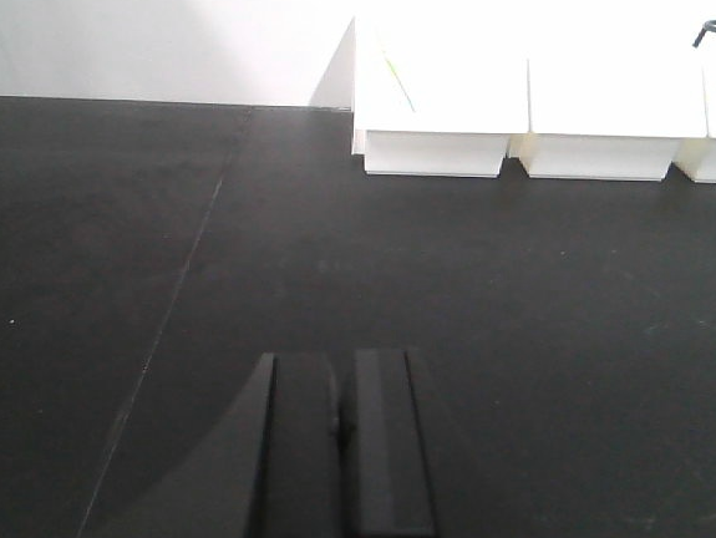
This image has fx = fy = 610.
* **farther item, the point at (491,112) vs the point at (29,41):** The point at (29,41)
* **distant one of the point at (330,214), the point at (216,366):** The point at (330,214)
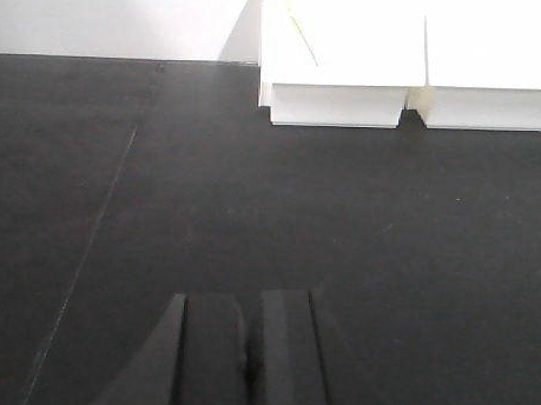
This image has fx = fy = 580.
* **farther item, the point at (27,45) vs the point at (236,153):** The point at (27,45)
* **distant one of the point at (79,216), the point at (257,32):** The point at (257,32)
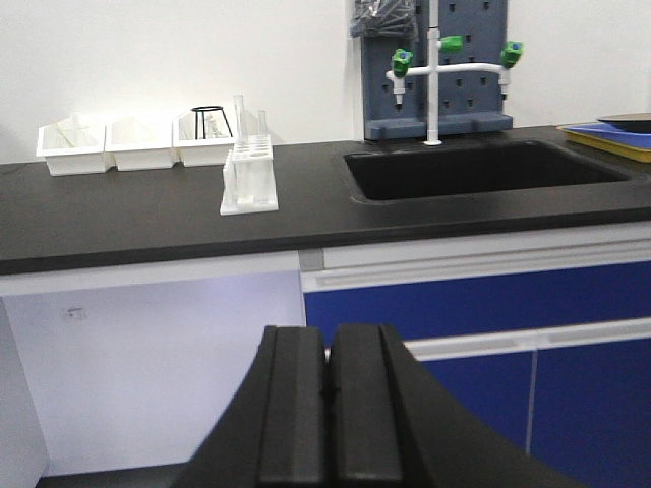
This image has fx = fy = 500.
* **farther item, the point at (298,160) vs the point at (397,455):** The point at (298,160)
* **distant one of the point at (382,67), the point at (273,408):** The point at (382,67)
